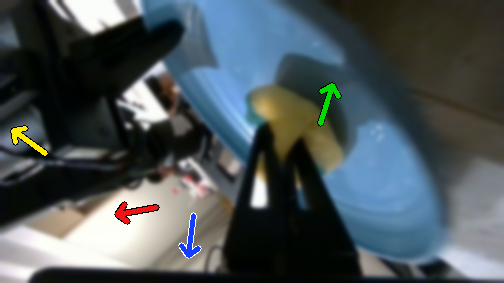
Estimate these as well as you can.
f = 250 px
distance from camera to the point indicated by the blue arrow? 14.5 feet
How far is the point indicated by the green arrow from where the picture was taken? 0.4 feet
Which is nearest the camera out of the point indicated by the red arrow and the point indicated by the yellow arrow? the point indicated by the yellow arrow
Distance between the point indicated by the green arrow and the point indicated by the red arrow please 13.2 feet
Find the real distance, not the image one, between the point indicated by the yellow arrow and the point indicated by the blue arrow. 15.7 feet
